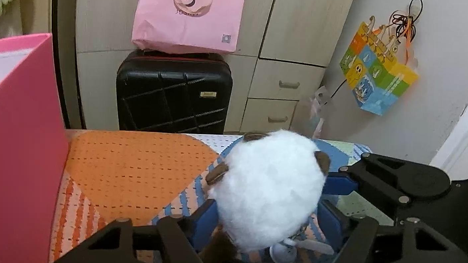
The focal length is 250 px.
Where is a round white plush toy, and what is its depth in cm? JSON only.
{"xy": [270, 187], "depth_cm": 13.9}
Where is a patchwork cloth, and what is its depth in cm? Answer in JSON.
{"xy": [129, 167], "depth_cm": 19.1}
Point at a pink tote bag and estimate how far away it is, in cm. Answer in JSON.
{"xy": [190, 15], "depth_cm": 61.9}
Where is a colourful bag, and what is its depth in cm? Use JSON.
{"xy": [378, 74], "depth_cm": 66.4}
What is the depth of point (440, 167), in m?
0.634
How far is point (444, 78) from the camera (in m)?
0.547
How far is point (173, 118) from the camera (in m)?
0.706
